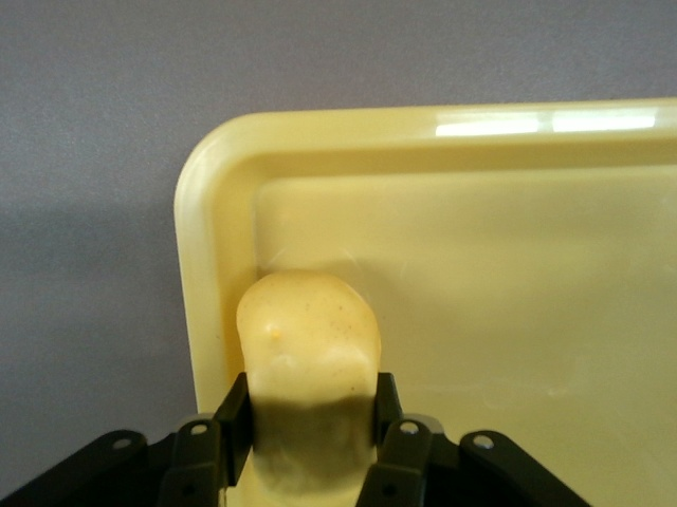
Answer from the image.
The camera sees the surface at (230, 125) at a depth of sixteen centimetres.
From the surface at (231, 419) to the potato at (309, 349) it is three centimetres.
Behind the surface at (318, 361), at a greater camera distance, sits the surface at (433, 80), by five centimetres.
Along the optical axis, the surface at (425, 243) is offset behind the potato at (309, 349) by six centimetres.
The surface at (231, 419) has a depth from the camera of twelve centimetres.
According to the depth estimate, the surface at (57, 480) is nine centimetres from the camera.
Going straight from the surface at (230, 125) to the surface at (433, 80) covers nine centimetres.
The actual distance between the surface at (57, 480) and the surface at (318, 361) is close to seven centimetres.
